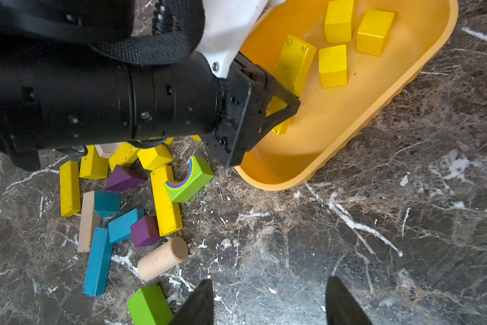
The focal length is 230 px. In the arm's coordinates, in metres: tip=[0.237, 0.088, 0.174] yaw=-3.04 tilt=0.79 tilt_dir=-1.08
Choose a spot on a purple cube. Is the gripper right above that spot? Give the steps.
Purple cube: pixel (146, 236)
Going straight down, the gripper lands at: (324, 250)
Offset right in the picture ≈ -0.226 m
Offset up in the picture ≈ 0.010 m
Picture right, in the arm's axes = (cos(yaw), sin(yaw)) = (cos(-3.04), sin(-3.04)) = (-0.995, -0.101)
Picture up, in the arm's axes = (-sin(yaw), cos(yaw)) = (0.101, -0.995)
Move = offset right × picture right + offset up × picture up = -0.226 × (-0.995, -0.101) + 0.010 × (0.101, -0.995) = (0.226, 0.013) m
Target = tip + move = (0.237, 0.088) + (0.226, 0.013) = (0.463, 0.101) m
Length of the move = √(0.226² + 0.013²) = 0.226 m
Lined up (within 0.02 m)? 0.226 ≥ 0.02, so no
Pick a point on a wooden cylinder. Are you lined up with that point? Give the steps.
Wooden cylinder: pixel (163, 258)
Going straight down, the gripper lands at: (324, 250)
Offset right in the picture ≈ -0.192 m
Offset up in the picture ≈ -0.015 m
Picture right, in the arm's axes = (cos(yaw), sin(yaw)) = (cos(-3.04), sin(-3.04)) = (-0.995, -0.101)
Picture up, in the arm's axes = (-sin(yaw), cos(yaw)) = (0.101, -0.995)
Move = offset right × picture right + offset up × picture up = -0.192 × (-0.995, -0.101) + (-0.015) × (0.101, -0.995) = (0.190, 0.034) m
Target = tip + move = (0.237, 0.088) + (0.190, 0.034) = (0.427, 0.122) m
Length of the move = √(0.190² + 0.034²) = 0.193 m
Lined up (within 0.02 m)? 0.193 ≥ 0.02, so no
